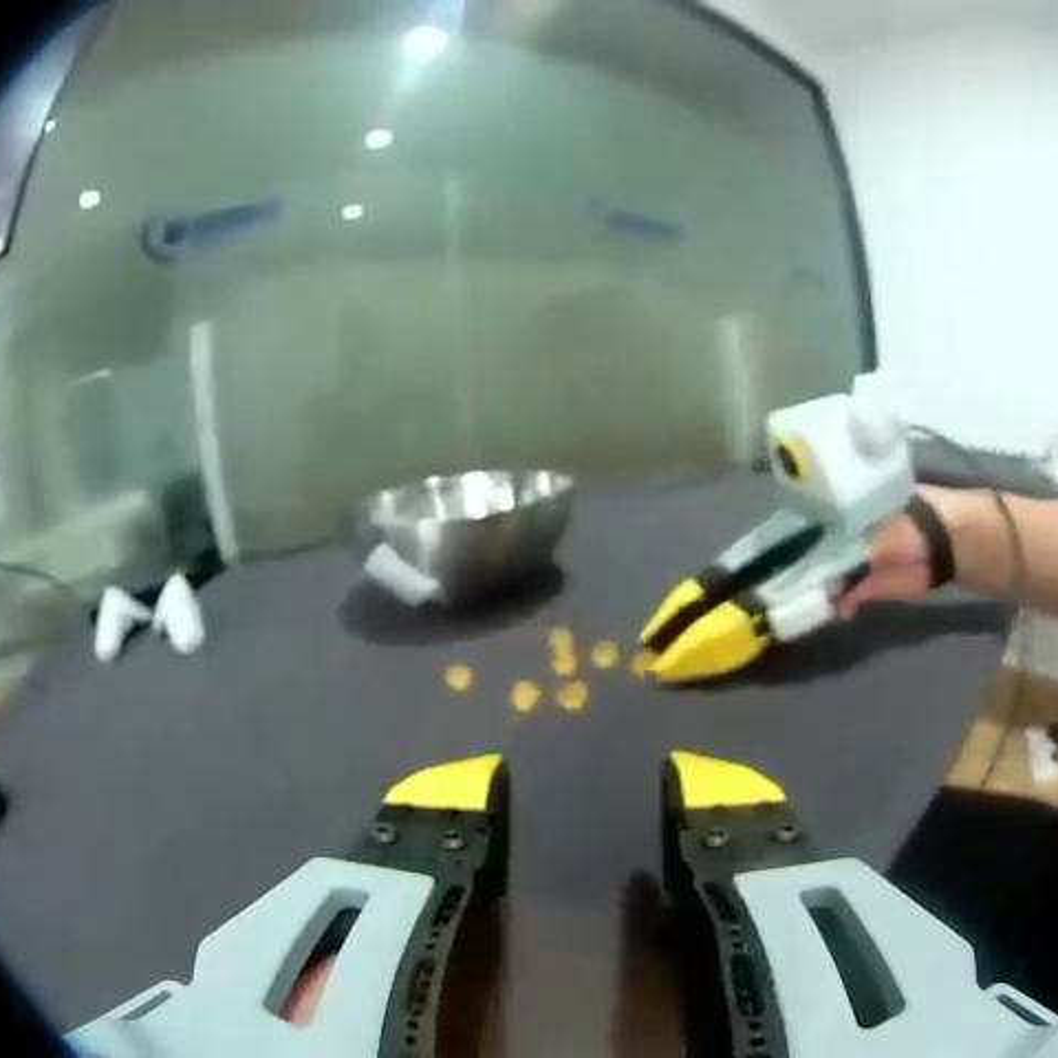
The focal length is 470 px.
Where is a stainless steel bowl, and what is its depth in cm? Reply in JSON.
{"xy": [477, 530], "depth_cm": 30.4}
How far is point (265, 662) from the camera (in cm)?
28.9
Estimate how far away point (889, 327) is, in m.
1.13
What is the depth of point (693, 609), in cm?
27.8
